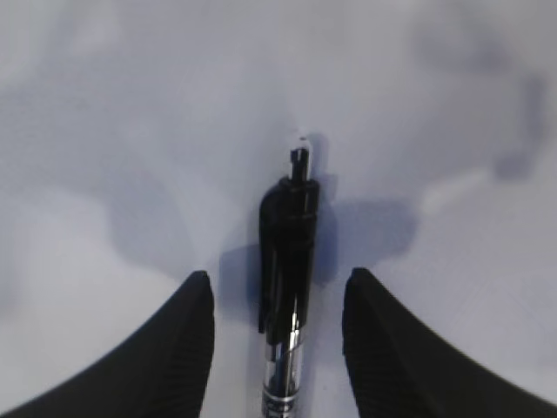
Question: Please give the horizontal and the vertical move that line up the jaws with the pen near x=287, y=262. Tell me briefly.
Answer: Go 0.1 in to the right and 0.3 in up.

